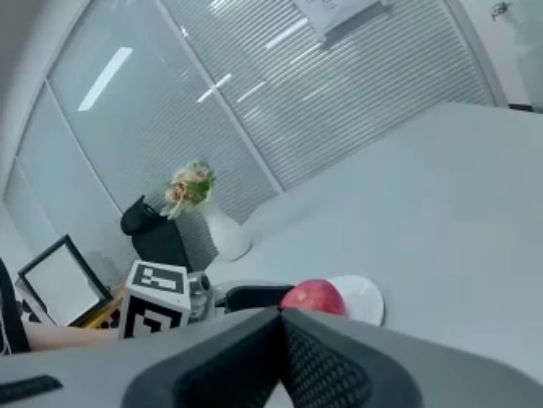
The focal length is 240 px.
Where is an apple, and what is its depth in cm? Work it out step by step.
Location: (316, 296)
Opposite edges: (288, 292), (343, 299)
Apparent size = √((343 − 288)² + (299 − 292)²) = 55 px
Actual size ≈ 6.4 cm
Depth = focal length × actual size ÷ apparent size = 240 × 6.4 ÷ 55 = 27.9 cm
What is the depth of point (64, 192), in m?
1.630
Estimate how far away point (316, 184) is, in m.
0.958
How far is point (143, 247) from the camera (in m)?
1.406
